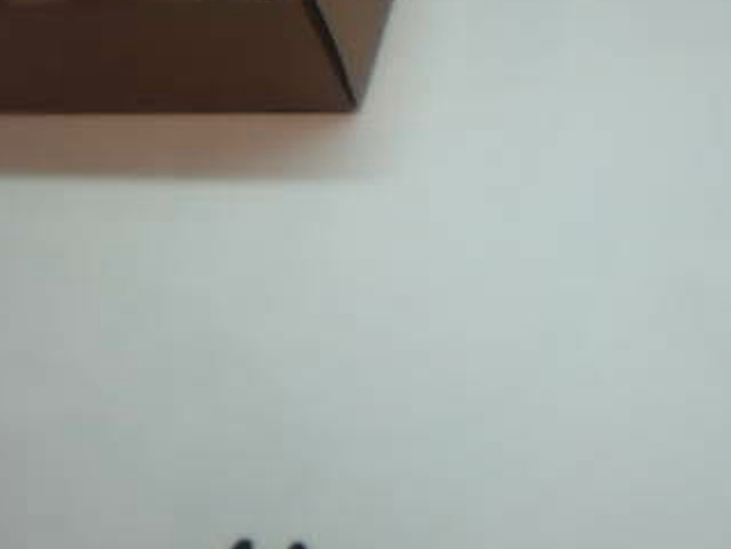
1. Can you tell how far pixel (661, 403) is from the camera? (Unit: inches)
~11.5 inches.
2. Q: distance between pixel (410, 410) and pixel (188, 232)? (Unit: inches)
~4.4 inches.
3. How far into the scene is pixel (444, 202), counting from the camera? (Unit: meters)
~0.348 meters.
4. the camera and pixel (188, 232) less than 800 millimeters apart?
Yes.
